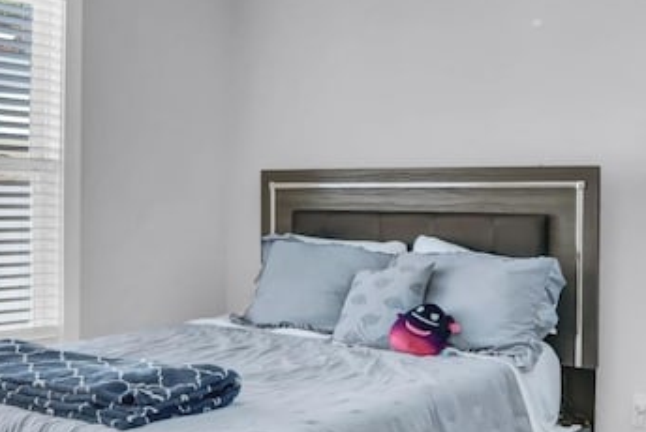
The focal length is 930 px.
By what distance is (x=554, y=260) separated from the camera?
3.73 metres

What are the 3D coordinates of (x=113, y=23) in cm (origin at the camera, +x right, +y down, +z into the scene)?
(-97, -89, 434)

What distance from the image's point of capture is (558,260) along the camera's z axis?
3.86 metres

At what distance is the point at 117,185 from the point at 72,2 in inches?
33.4

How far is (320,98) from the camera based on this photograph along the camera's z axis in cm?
471

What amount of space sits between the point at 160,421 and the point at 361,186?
2267mm

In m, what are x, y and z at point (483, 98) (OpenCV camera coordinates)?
(0.72, -0.52, 4.18)

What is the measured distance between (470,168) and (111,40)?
175 centimetres

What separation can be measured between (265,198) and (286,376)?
6.21ft

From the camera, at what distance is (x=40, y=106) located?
4058 mm

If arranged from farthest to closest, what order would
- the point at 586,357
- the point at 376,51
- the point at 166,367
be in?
the point at 376,51 > the point at 586,357 > the point at 166,367

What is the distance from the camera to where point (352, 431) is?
243 cm

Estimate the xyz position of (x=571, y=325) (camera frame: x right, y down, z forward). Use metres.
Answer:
(1.02, 0.45, 3.81)

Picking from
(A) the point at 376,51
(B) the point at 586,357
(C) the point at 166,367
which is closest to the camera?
(C) the point at 166,367

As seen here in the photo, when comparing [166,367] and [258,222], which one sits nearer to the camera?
[166,367]

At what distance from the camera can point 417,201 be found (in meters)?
4.26

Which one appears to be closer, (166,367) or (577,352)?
(166,367)

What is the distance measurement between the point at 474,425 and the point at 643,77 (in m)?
1.70

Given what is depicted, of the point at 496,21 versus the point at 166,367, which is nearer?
the point at 166,367

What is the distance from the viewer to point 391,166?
4461mm

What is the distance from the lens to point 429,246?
3993 millimetres

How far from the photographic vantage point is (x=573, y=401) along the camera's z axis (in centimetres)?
384

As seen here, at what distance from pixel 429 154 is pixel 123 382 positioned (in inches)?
88.6
